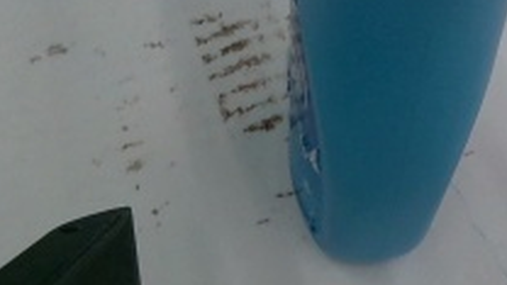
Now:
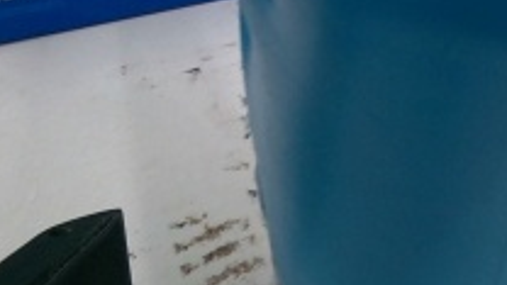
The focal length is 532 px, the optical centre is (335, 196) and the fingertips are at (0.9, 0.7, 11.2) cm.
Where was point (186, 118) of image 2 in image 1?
out of view
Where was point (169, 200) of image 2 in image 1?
[188, 0]
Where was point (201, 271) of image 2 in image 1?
[219, 61]
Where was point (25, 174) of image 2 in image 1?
out of view
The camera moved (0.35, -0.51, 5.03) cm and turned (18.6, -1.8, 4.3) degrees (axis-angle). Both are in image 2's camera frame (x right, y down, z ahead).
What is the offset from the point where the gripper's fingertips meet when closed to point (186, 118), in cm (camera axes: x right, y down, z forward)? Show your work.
Same point in image 1: out of view, so can't triangulate
Depth by eye ≈ 26.3 cm
Right of the camera = (x - centre x) · depth / focal length = (186 - 335) · 26.3 / 532 = -7.4 cm
Down from the camera = (y - centre y) · depth / focal length = (118 - 196) · 26.3 / 532 = -3.9 cm
Offset = (right, down, depth) - fingertips = (-7.4, -3.9, 26.3) - (0.9, 0.7, 11.2) = (-8.3, -4.6, 15.1) cm
Between the fingers? no
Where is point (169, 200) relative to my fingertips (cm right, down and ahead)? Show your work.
Same point in image 1: (188, 0)
Lens distortion: small
With the camera's turn undone = (188, 0) rotated by (-18.6, 1.8, -4.3) degrees = (207, 192)
Disparity in x = 207 - 169 = 38 px
Pixels from centre = 207 - 335 = -128 px
Depth = (focal length · move right - pixels from centre · move ahead) / disparity = (532 · 0.35 - (-128) · 5.03) / 38 = (186.2 - (-643.84)) / 38 = 830.04 / 38 = 21.8 cm
Right of the camera = (x - centre x) · depth / focal length = (169 - 335) · 21.8 / 532 = -6.8 cm
Down from the camera = (y - centre y) · depth / focal length = (200 - 196) · 21.8 / 532 = 0.2 cm
Offset = (right, down, depth) - fingertips = (-6.8, 0.2, 21.8) - (0.9, 0.7, 11.2) = (-7.7, -0.5, 10.6) cm
Between the fingers? no
